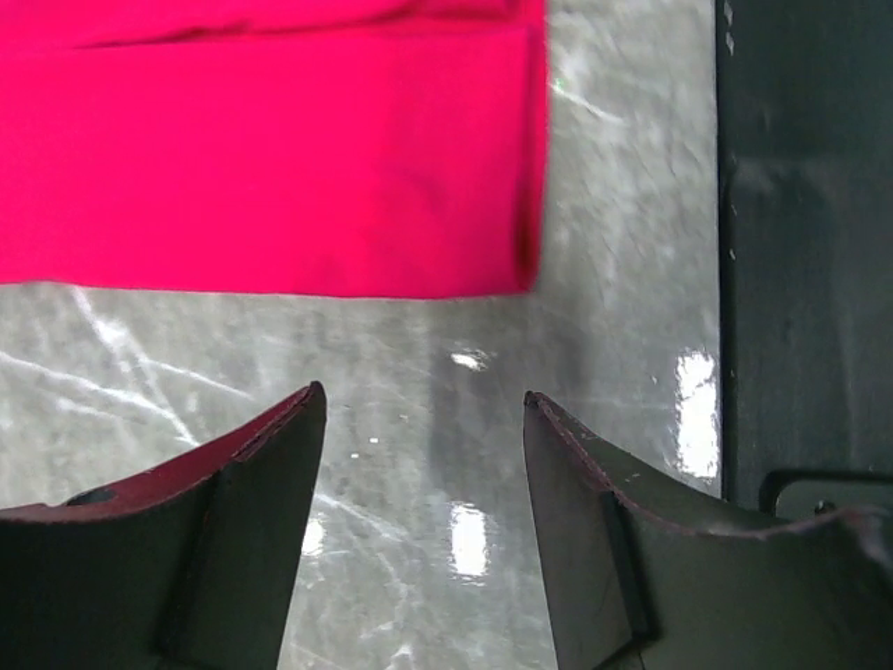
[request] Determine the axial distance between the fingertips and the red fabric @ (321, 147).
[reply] Around 11.8 centimetres.
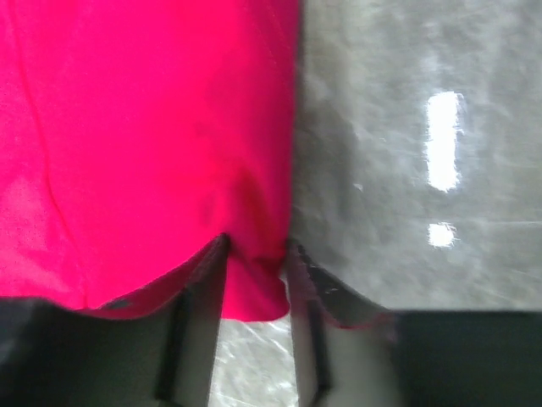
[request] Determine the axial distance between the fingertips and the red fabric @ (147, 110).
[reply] Around 4.0 centimetres.
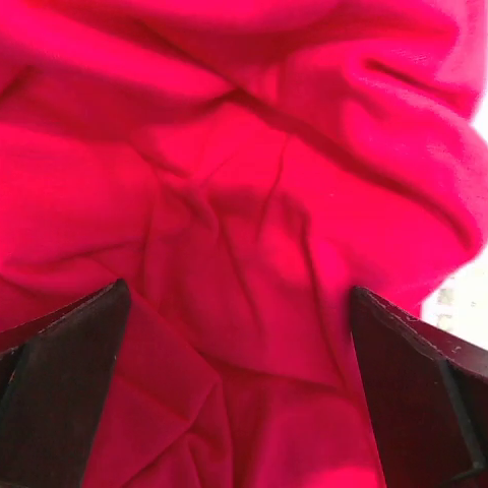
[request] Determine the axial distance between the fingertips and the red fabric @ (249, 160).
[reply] Around 3.7 centimetres.
